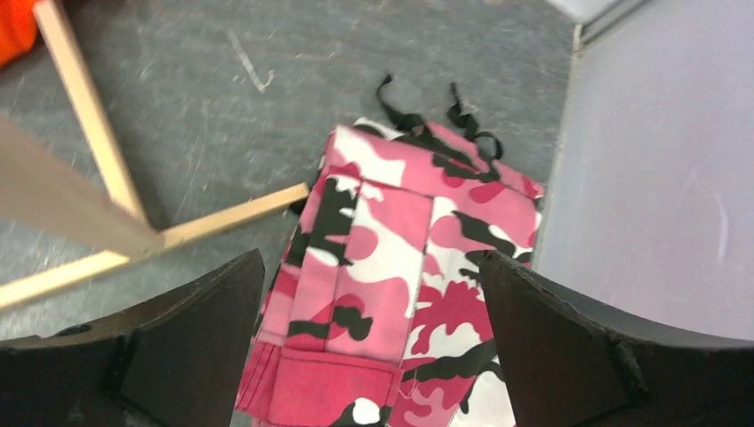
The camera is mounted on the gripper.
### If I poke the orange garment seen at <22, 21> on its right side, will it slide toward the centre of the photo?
No

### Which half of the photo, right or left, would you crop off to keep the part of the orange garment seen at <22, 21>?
Right

